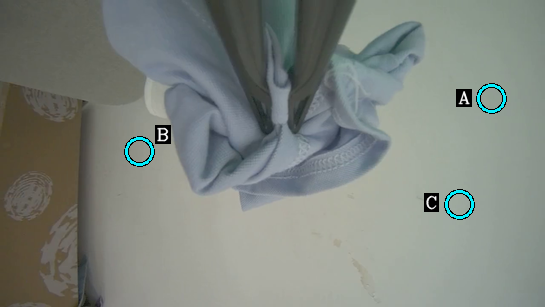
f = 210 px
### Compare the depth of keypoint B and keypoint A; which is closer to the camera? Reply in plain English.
Keypoint A is nearer the lens.

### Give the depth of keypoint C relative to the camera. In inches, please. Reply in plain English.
I'd estimate 13.8 inches.

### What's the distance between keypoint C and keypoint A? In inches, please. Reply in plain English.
Close to 7.8 inches.

